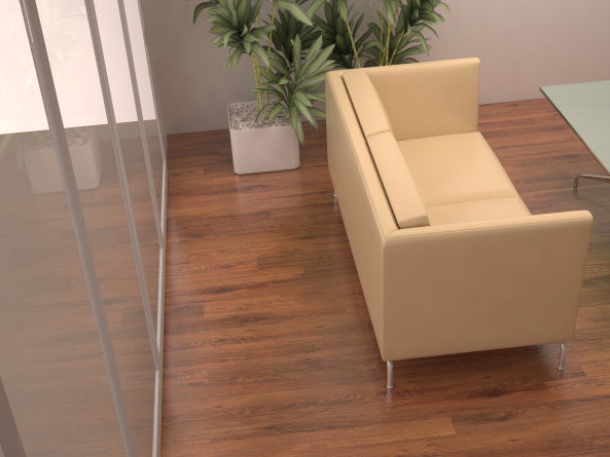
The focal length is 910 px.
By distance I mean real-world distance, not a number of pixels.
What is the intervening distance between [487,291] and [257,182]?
2.27 metres

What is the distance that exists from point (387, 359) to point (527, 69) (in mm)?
3227

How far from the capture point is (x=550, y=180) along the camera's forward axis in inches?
219

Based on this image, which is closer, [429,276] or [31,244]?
[31,244]

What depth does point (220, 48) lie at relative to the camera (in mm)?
6111

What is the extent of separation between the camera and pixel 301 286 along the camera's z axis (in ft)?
15.6

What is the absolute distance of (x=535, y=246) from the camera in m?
3.71

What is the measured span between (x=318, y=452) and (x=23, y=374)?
2201 mm

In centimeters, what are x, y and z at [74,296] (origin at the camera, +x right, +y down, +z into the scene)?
(-59, 17, 231)

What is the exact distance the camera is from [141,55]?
4.98 meters

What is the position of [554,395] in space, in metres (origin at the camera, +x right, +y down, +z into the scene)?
(1.09, 0.73, 3.95)

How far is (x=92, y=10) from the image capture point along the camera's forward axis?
3.20m

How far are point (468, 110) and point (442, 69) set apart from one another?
292mm

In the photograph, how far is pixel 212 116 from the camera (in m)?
6.36

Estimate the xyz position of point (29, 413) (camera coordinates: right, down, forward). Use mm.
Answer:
(-532, 357, 1719)

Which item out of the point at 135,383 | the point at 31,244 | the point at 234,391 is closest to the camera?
the point at 31,244

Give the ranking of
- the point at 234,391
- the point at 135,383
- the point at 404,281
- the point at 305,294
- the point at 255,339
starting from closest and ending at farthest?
the point at 135,383 < the point at 404,281 < the point at 234,391 < the point at 255,339 < the point at 305,294

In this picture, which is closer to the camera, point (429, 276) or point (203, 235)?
point (429, 276)

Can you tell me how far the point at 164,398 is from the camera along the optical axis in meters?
4.05

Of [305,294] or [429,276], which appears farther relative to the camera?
[305,294]

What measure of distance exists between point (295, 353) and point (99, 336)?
178cm

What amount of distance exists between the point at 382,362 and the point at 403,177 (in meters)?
0.88

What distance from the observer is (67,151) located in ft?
7.91
